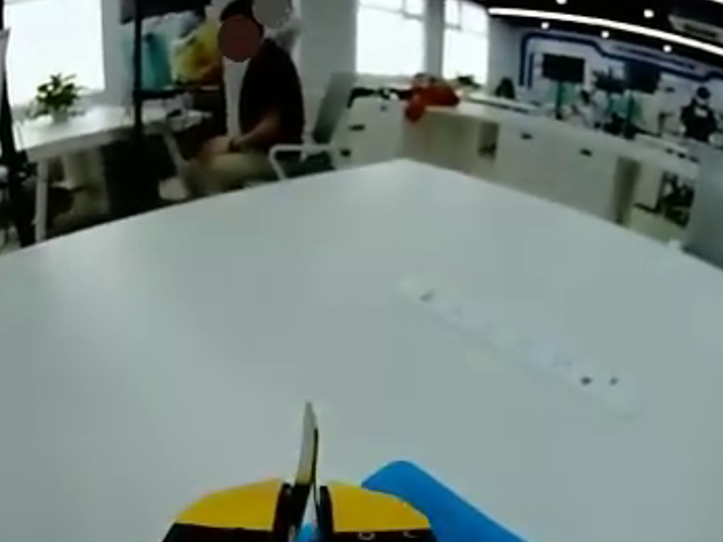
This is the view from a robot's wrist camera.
Is point (534, 138) in excess of 3000 mm from the lens? Write 1 for yes and 0 for no. Answer: 0
Let me know the depth of point (21, 320). A rough figure will do. Answer: 373 mm
From the camera, how far is point (125, 291)? A rough figure will do. Answer: 453 mm
Distance from camera to point (42, 399) minus distance to point (100, 480): what is it? A rough figure will do. Answer: 52 mm
Which of the two, point (462, 30) or point (499, 275), is further from the camera? Answer: point (462, 30)
Point (462, 30) is how far from point (21, 320)? A rough figure will do. Answer: 6556 mm
Kindly provide the distance between point (534, 138) and point (100, 480). A rough figure will do. Answer: 2667 mm
